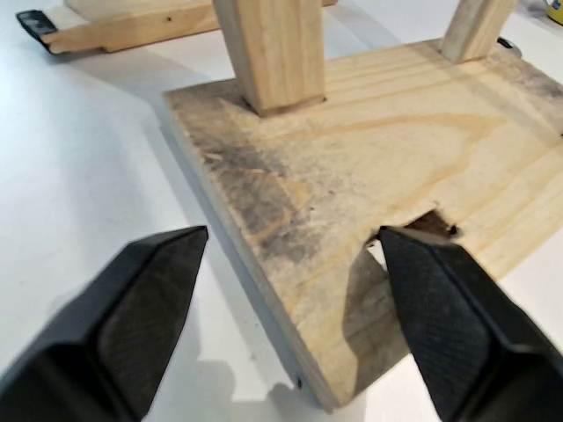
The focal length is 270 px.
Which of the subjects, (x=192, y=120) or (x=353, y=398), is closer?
(x=353, y=398)

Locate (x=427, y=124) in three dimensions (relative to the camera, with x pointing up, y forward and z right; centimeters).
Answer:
(5.4, 14.3, 7.6)

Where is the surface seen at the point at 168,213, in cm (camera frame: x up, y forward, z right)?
(0.6, 13.9, -6.0)

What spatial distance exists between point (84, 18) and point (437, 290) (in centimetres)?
28.1

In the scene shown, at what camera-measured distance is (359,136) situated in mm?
131

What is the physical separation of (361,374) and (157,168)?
143mm

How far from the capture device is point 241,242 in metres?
0.105

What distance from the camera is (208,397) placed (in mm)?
99

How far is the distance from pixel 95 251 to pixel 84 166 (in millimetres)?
55

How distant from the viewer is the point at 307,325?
0.084 metres

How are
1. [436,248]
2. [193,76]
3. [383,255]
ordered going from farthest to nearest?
[193,76] > [383,255] > [436,248]

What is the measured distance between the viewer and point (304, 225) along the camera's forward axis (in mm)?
102

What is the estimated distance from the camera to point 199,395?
9.9 centimetres

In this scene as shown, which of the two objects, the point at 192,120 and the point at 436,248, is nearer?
the point at 436,248

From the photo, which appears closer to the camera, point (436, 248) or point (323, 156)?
point (436, 248)

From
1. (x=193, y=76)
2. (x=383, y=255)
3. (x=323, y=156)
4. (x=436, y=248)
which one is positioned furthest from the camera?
(x=193, y=76)

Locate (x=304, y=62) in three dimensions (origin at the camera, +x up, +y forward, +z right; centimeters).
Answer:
(7.9, 13.1, 1.0)

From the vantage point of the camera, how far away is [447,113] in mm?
151

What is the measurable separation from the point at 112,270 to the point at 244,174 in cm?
6.5

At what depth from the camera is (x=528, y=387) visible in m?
0.048

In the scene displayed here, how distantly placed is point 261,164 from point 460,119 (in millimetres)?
118

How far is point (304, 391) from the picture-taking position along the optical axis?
0.338 feet

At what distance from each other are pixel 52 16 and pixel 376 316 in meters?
0.295
